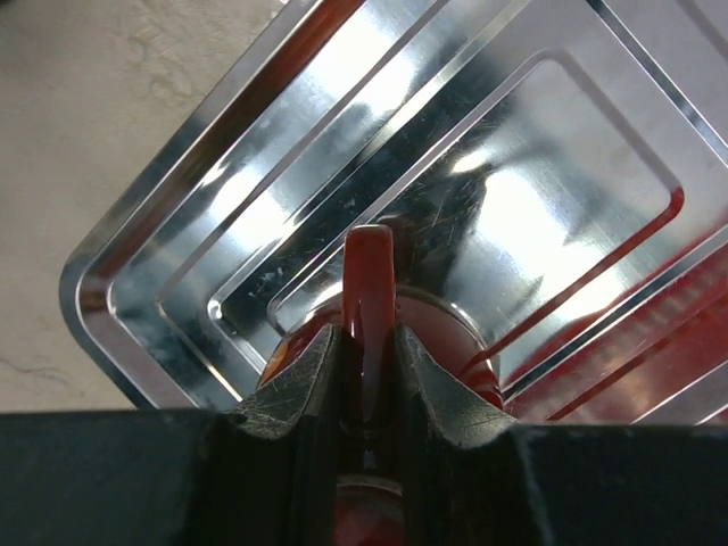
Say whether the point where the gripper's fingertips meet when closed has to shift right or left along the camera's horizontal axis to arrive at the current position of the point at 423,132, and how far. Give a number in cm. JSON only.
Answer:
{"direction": "right", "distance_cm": 2.3}

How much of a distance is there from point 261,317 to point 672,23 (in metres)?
0.217

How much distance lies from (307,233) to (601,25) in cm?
15.0

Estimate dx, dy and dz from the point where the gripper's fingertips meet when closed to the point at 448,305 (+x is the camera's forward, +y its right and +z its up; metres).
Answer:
(0.058, 0.036, 0.006)

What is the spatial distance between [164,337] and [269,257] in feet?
0.245

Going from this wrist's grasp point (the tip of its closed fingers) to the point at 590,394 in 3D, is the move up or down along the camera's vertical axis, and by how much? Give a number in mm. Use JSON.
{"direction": "down", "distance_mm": 35}

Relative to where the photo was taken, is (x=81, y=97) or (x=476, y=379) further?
(x=81, y=97)

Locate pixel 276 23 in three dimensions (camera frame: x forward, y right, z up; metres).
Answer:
(0.192, -0.042, 0.111)

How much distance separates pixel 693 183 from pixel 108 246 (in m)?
0.271

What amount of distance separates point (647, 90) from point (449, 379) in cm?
16.1

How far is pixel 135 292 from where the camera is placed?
0.761 ft

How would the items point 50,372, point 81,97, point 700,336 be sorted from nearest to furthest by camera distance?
point 700,336, point 81,97, point 50,372

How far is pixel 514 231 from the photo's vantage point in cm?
19.7

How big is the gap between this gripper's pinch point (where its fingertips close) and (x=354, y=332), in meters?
0.018

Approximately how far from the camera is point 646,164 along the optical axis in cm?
18.4

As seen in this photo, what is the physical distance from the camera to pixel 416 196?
0.201m

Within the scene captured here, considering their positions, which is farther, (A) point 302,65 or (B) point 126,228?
(B) point 126,228

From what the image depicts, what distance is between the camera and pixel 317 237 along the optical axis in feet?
0.693

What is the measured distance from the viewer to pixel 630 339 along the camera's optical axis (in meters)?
0.199

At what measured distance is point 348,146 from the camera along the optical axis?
20.1cm

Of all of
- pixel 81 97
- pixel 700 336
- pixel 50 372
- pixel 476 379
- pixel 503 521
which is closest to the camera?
pixel 503 521

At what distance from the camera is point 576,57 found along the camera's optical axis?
18.0 centimetres

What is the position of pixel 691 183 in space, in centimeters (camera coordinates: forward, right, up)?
(18.3, 13.1, 4.0)

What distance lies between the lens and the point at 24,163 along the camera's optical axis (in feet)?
0.748

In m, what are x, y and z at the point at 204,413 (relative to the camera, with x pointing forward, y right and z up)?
(0.034, -0.013, -0.010)

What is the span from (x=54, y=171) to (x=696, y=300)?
31.2cm
